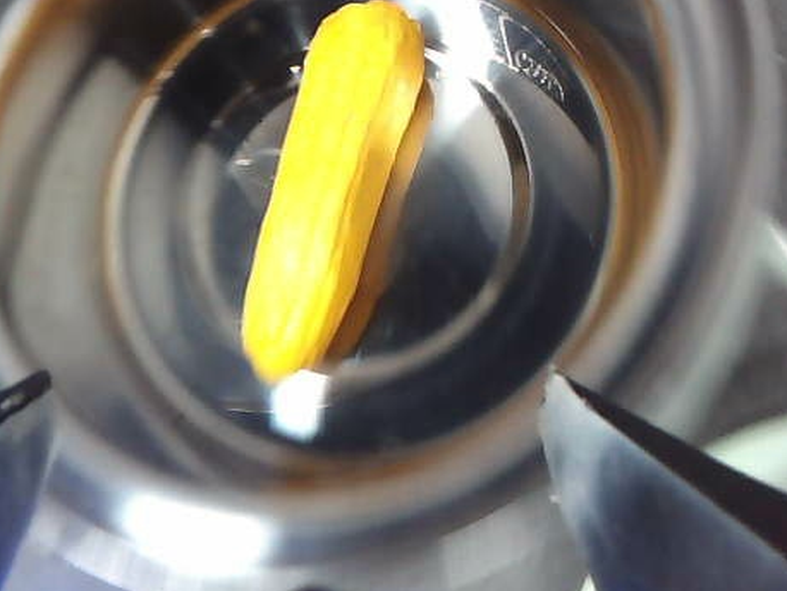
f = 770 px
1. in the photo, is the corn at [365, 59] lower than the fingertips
No
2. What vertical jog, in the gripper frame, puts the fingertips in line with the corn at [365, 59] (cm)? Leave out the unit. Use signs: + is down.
-3.6
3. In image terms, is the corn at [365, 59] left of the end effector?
No
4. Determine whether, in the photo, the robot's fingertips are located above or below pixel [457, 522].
Above
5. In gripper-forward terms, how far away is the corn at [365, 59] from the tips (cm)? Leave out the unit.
14.6
